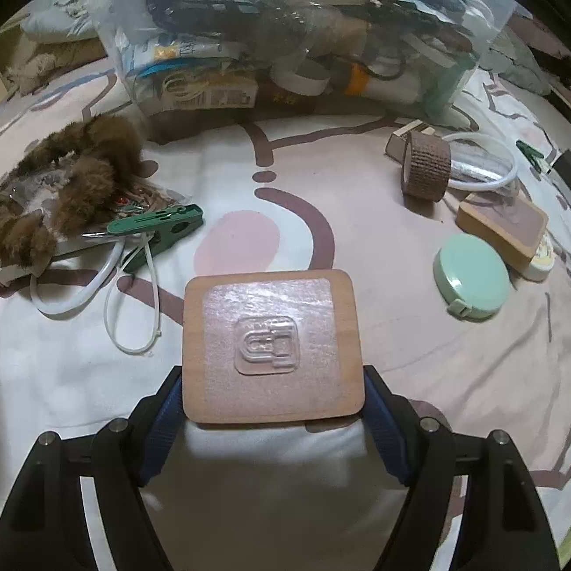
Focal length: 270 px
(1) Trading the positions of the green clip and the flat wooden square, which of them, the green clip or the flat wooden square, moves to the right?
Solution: the green clip
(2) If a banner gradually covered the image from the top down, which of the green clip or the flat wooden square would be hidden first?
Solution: the green clip
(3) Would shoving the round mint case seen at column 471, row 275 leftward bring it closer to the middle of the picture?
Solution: yes
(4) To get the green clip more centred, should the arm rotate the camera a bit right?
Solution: no
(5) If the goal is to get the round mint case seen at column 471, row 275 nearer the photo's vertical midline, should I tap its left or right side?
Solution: right
